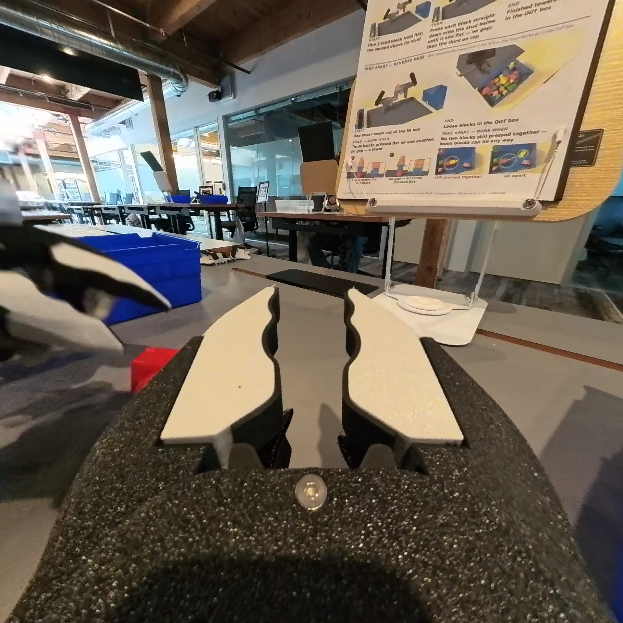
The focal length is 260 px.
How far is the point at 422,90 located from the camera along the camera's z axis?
1.215 ft

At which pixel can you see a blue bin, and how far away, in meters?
(162, 262), 0.391 meters

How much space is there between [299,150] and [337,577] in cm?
528.6

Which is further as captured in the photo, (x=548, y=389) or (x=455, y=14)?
(x=455, y=14)

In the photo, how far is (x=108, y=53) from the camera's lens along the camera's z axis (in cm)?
355.3

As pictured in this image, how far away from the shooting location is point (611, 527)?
0.14m

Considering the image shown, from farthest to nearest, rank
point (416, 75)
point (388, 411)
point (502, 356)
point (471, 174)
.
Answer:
point (416, 75), point (471, 174), point (502, 356), point (388, 411)

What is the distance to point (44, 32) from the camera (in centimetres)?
310.5

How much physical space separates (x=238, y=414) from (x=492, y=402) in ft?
0.22

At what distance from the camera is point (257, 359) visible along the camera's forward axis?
0.272ft

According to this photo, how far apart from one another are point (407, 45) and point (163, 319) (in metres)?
0.54

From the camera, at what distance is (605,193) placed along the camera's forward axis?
11.47 inches

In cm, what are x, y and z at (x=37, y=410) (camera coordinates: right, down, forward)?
(-23.2, 8.4, 22.1)

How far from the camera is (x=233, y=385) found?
74mm

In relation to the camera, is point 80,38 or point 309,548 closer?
point 309,548

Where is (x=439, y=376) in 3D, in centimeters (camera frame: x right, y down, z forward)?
(3.8, 1.9, 7.7)

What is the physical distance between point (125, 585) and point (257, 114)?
20.232 feet

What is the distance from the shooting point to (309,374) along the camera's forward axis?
272mm
